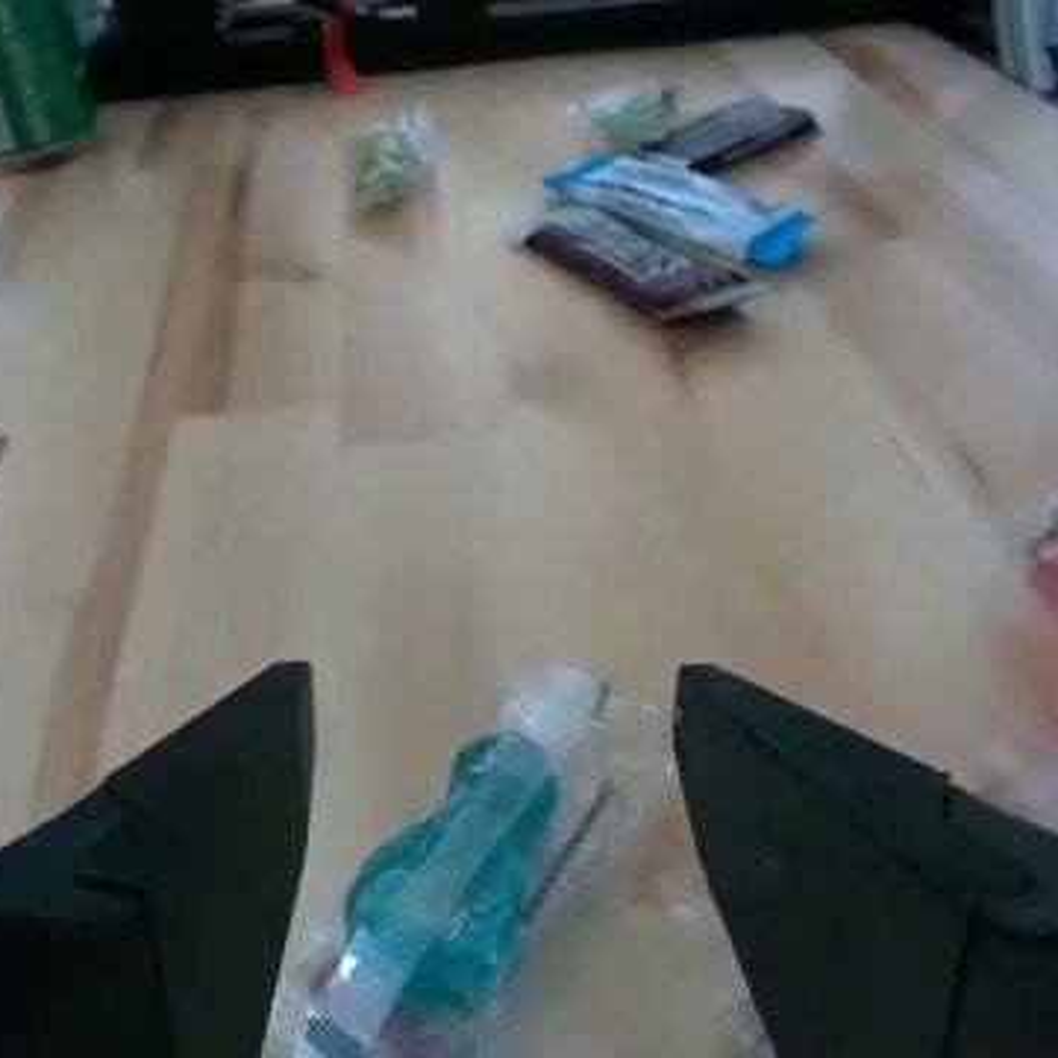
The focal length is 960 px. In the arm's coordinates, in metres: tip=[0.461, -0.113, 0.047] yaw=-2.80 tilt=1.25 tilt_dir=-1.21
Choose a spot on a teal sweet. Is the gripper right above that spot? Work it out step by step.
Teal sweet: at (504, 780)
Spot straight below the gripper: (499, 903)
Error right in the picture ≈ 0.002 m
Error up in the picture ≈ 0.017 m
Picture right, in the arm's axes = (cos(yaw), sin(yaw)) = (cos(-2.80), sin(-2.80)) = (-0.942, -0.335)
Picture up, in the arm's axes = (-sin(yaw), cos(yaw)) = (0.335, -0.942)
Move = error right × picture right + error up × picture up = 0.002 × (-0.942, -0.335) + 0.017 × (0.335, -0.942) = (0.004, -0.017) m
Goal = tip + move = (0.461, -0.113) + (0.004, -0.017) = (0.465, -0.130) m
Length of the move = √(0.004² + (-0.017)²) = 0.017 m
Lined up (within 0.02 m)? 0.017 < 0.02, so yes
